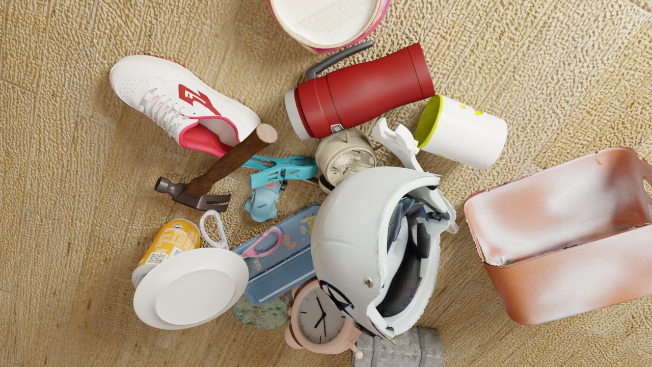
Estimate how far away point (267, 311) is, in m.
0.909
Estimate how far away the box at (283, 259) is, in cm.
83.8
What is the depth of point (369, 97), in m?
0.620
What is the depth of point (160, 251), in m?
0.773
